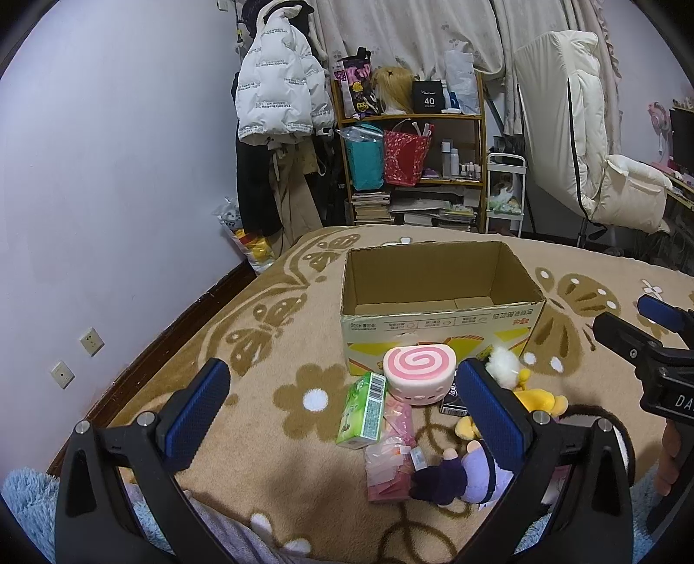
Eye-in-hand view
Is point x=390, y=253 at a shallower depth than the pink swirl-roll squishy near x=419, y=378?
No.
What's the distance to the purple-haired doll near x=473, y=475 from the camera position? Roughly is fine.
~16cm.
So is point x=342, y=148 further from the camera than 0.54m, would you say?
Yes.
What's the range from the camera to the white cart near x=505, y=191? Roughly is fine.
~107cm.
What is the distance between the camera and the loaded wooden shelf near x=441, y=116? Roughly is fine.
~97cm.
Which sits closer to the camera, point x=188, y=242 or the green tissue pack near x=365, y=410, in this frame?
The green tissue pack near x=365, y=410.
